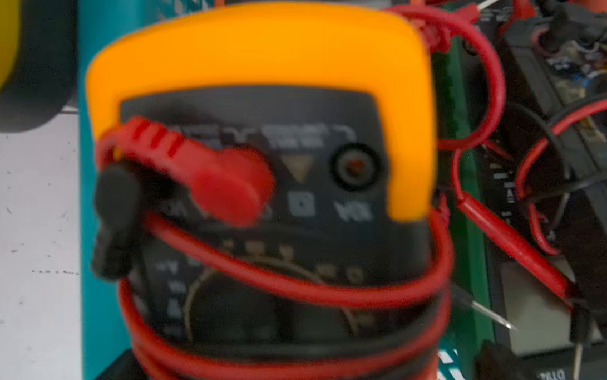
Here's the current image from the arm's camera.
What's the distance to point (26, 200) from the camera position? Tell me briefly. Point (26, 200) sits about 19.7 cm away.
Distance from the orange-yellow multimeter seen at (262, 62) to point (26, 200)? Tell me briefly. Straight line: 19.3 cm.
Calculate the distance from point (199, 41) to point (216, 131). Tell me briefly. roughly 1.4 cm
